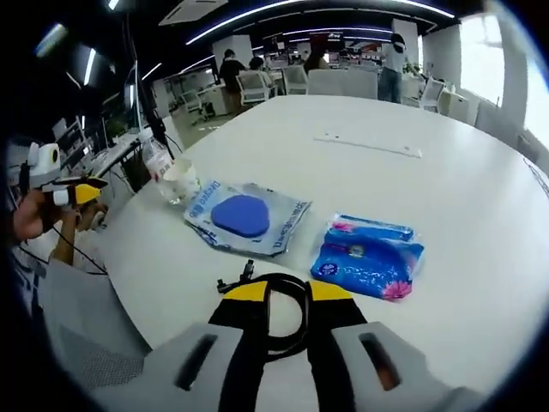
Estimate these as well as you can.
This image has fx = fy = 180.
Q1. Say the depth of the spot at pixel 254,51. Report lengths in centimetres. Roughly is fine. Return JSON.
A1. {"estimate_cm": 339}

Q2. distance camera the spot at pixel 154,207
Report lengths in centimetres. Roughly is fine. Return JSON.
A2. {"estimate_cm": 37}

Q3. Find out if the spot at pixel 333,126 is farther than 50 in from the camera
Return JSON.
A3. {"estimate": false}

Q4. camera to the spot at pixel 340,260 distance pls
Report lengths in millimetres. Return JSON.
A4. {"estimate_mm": 204}

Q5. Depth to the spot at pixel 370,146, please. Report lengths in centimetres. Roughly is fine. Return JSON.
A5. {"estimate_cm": 41}

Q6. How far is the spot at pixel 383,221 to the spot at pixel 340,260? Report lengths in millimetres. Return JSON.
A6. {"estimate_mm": 98}

